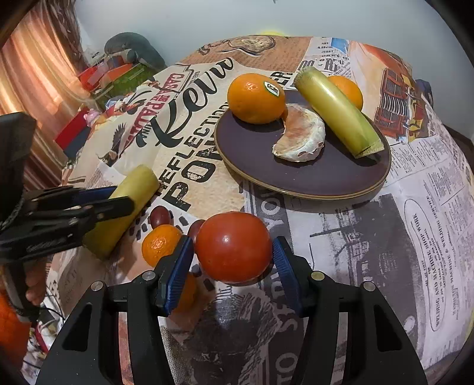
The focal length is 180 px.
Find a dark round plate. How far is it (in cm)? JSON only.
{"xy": [334, 175], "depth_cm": 14.4}
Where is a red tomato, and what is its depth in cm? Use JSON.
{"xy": [233, 249], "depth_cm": 9.8}
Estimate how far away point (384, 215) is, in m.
0.117
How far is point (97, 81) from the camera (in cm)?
94.2
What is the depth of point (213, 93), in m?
0.293
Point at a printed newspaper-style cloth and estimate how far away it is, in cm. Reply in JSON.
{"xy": [381, 248], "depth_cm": 10.4}
